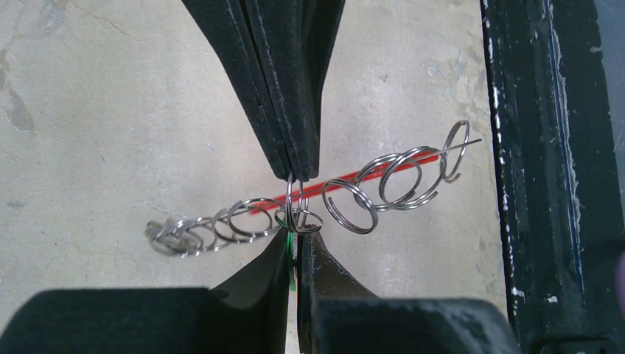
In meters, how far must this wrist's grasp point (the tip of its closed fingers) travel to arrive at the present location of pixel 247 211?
0.10

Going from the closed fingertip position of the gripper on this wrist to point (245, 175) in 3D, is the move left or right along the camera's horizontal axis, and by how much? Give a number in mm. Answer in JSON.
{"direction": "left", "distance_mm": 48}

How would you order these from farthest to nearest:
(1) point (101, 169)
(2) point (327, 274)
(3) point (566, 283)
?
(3) point (566, 283)
(1) point (101, 169)
(2) point (327, 274)

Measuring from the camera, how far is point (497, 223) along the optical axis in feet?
0.89

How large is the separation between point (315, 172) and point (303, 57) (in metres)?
0.03

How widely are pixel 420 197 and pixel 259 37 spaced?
0.733 ft

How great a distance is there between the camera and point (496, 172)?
0.908ft

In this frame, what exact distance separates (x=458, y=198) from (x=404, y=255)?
0.221 ft

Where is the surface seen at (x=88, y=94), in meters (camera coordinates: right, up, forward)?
(-0.172, 0.063, 0.236)

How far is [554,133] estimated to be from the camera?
0.932 ft

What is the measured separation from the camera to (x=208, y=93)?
0.816ft

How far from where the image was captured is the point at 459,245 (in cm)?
26.4

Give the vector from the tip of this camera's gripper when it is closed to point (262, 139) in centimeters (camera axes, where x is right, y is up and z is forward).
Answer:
(-0.7, 3.5, -6.3)

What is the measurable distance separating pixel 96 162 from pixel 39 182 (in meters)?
0.04

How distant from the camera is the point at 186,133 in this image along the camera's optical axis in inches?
9.56

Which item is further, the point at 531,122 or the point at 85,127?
the point at 531,122

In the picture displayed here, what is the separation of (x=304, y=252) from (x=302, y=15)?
0.07m

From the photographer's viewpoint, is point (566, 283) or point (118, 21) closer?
point (118, 21)

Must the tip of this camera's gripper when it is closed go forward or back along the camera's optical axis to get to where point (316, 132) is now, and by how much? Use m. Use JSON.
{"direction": "back", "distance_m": 0.058}

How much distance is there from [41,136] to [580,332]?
452mm

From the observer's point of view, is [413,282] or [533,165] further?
[533,165]

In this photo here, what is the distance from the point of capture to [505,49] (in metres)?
0.29

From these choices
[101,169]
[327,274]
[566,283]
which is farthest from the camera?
[566,283]

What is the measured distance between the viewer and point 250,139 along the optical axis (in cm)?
24.9

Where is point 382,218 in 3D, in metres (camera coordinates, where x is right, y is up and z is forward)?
(0.053, -0.032, 0.257)

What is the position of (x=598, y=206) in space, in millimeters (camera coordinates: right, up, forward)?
(250, -25, 278)

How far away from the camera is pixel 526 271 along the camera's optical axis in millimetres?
267
